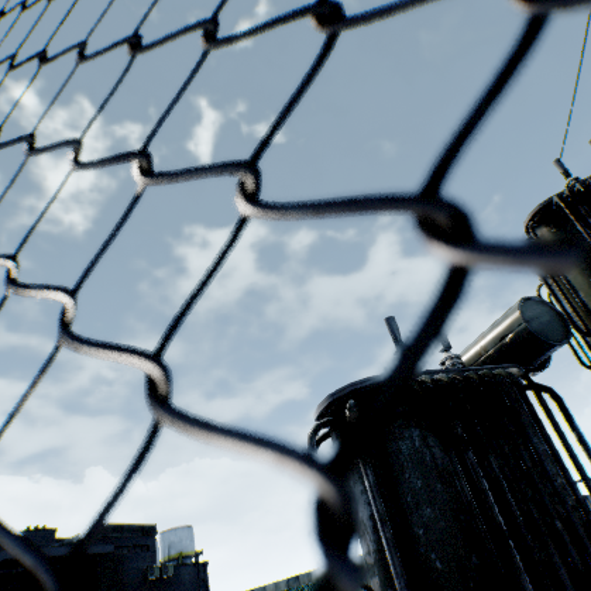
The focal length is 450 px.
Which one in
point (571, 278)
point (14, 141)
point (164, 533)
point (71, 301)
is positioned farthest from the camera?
point (164, 533)

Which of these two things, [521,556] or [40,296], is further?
[521,556]

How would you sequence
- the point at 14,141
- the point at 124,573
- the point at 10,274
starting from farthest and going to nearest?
the point at 124,573, the point at 14,141, the point at 10,274

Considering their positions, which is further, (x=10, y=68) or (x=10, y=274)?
(x=10, y=68)

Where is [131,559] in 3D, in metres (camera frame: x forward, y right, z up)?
(24.28, -8.96, -14.58)

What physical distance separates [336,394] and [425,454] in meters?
1.10

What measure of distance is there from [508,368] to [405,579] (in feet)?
9.47

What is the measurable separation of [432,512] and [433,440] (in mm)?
743

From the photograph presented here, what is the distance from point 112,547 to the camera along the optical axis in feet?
74.6

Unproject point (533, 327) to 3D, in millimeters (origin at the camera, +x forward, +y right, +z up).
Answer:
(5884, 3137, -449)

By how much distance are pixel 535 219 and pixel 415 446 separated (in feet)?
22.5

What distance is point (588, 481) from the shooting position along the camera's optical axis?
14.0 ft

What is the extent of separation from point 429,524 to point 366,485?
69 centimetres

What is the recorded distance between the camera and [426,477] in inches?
173

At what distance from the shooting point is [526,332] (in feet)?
19.1

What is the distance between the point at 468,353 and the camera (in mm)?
6791

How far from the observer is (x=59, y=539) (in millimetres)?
30083

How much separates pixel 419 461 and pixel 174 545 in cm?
5843

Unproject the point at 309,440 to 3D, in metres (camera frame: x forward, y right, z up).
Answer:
(4.87, 0.16, -1.61)

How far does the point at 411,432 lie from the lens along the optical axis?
15.3ft

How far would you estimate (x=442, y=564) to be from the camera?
3938mm

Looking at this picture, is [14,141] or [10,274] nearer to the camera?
[10,274]

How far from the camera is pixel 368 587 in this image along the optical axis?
19.0m
